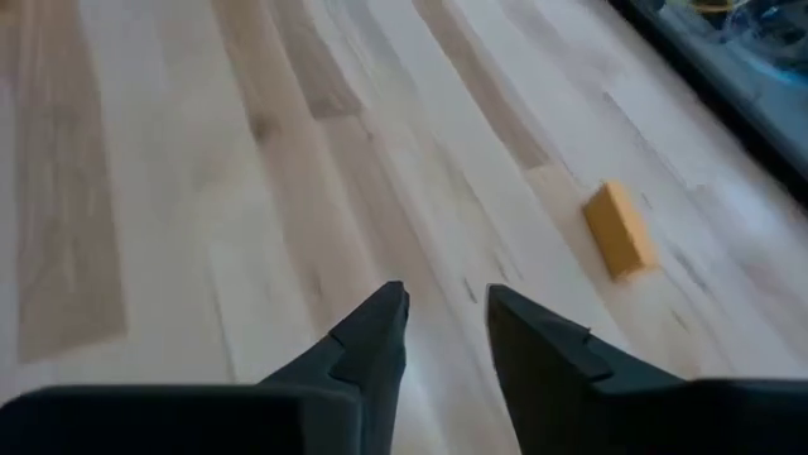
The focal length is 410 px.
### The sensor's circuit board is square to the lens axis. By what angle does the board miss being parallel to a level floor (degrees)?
31 deg

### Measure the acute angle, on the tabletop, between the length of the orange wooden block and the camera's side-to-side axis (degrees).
77 deg

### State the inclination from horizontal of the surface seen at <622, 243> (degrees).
82 deg

